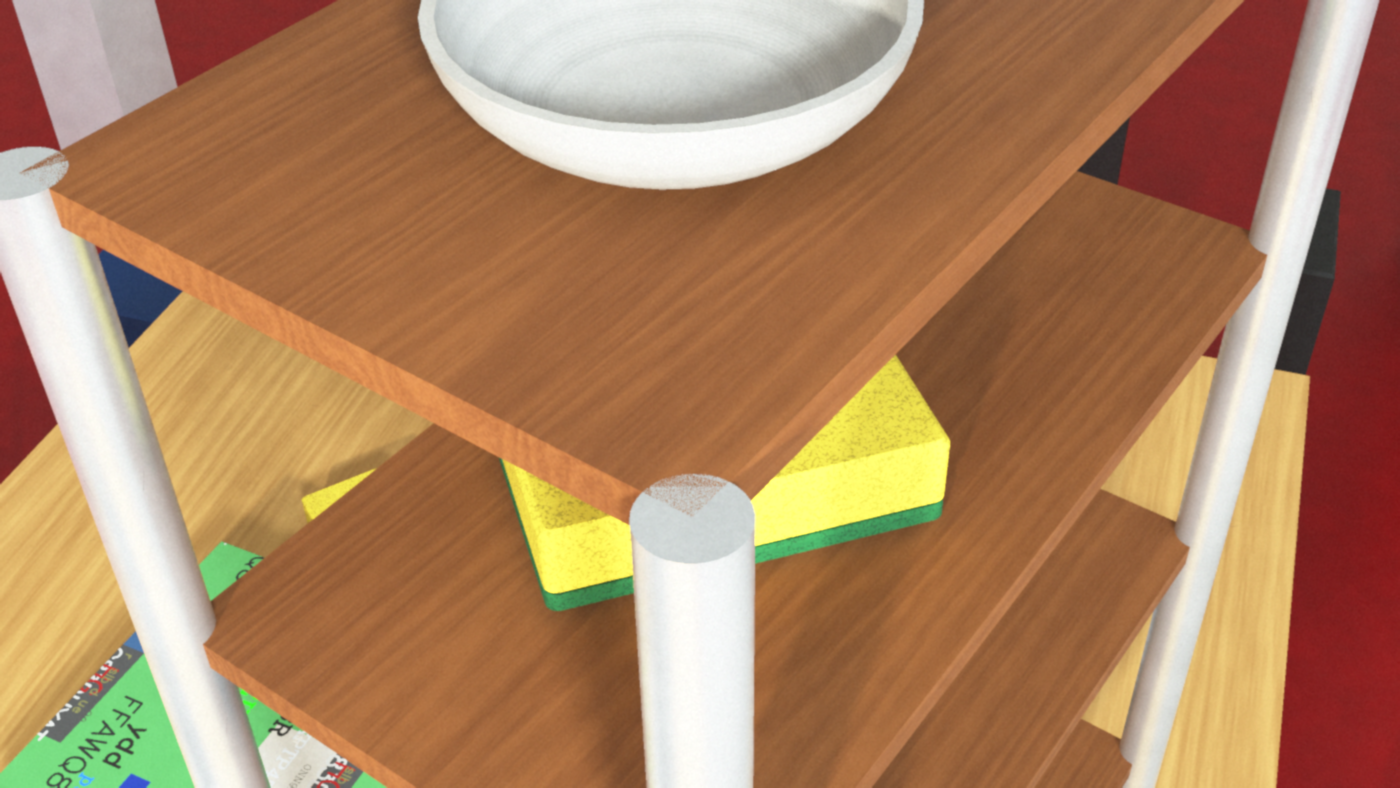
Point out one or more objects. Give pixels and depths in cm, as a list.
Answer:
- bowl [669, 79]: 34.0 cm

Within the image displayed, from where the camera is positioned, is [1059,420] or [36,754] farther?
[36,754]

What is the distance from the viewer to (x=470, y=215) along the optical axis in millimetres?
311

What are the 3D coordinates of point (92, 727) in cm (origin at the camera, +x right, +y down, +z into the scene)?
(-31.9, 17.5, 84.5)

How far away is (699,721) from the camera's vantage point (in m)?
0.266

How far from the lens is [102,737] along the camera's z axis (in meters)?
0.840

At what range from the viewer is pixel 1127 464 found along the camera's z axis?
1.072 metres

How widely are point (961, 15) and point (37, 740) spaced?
26.64 inches

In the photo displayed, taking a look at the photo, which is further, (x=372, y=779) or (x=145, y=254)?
(x=372, y=779)

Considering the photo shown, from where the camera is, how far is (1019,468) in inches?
17.94

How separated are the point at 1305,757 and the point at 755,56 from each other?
1.911 metres

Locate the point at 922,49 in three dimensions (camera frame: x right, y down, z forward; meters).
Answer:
(0.049, -0.076, 0.356)

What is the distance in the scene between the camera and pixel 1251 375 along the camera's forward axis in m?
0.562

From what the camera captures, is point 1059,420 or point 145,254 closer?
point 145,254

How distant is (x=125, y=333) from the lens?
2.213 metres

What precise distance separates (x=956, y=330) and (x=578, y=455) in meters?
0.265

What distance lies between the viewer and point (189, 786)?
81.6 cm

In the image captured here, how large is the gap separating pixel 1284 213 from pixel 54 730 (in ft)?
2.173
